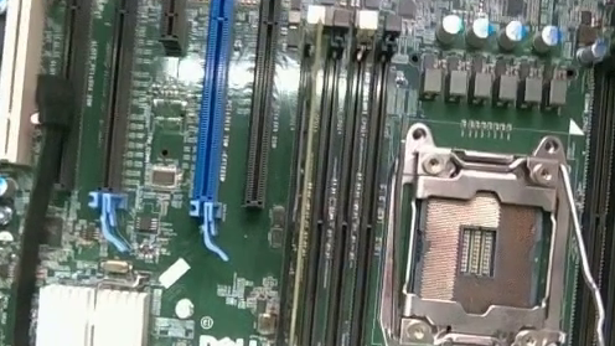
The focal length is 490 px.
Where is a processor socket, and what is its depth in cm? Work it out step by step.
Pixel: (476, 246)
Edge pixels: (388, 244), (565, 258)
Size in the image = sqrt((565 - 388)^2 + (258 - 244)^2) = 178 px
Real size ≈ 7.5 cm
Distance from the camera = focal length * real size / size in the image = 490 * 7.5 / 178 = 20.6 cm
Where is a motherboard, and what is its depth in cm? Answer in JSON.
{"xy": [325, 150], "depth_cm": 20.8}
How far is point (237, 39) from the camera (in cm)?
21.1
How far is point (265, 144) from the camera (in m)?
0.207
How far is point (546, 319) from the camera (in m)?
0.204
